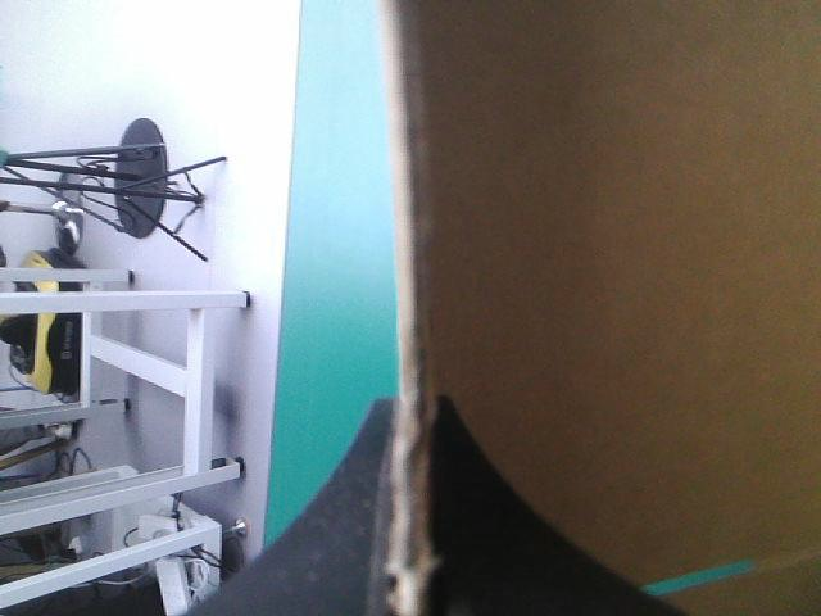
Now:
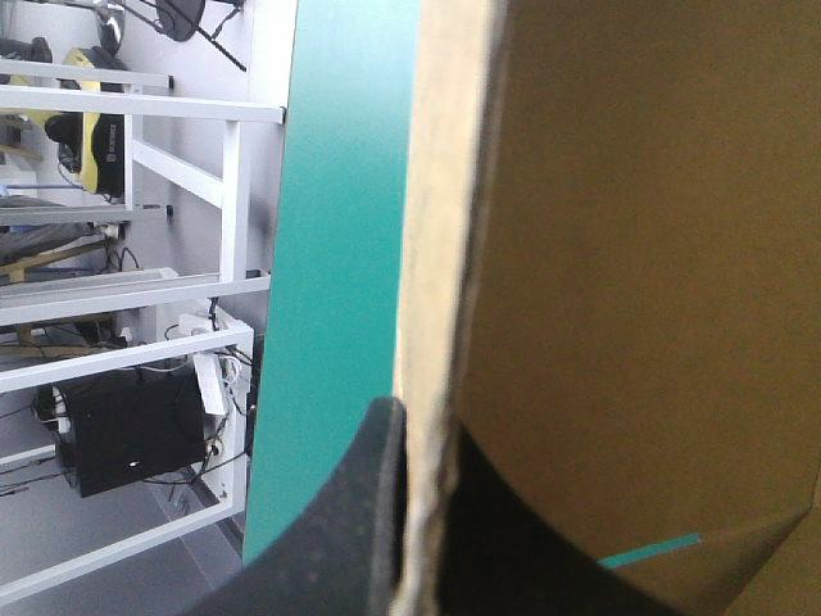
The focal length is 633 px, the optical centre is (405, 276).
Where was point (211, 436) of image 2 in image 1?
out of view
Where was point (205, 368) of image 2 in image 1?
[169, 576]
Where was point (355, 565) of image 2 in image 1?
on the gripper
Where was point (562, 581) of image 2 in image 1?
on the gripper
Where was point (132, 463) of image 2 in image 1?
out of view
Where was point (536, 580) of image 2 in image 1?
on the gripper
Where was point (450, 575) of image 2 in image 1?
on the gripper
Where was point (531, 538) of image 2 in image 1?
on the gripper
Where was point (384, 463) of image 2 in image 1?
on the gripper
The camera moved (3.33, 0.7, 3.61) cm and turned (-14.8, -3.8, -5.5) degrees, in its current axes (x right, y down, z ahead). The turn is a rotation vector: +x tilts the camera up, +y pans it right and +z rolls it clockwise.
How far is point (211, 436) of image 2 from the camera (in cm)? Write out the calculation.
Match in image 1: out of view, so can't triangulate
Depth by eye ≈ 275.5 cm
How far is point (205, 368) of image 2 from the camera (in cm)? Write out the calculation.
Match in image 1: (169, 576)
Lens distortion: small
Without the rotation = (169, 576) rotated by (14.8, 3.8, 5.5) degrees = (214, 371)
Shift in x = 214 − 205 = 9 px, too small to triangulate
Depth by eye ≈ 273.0 cm
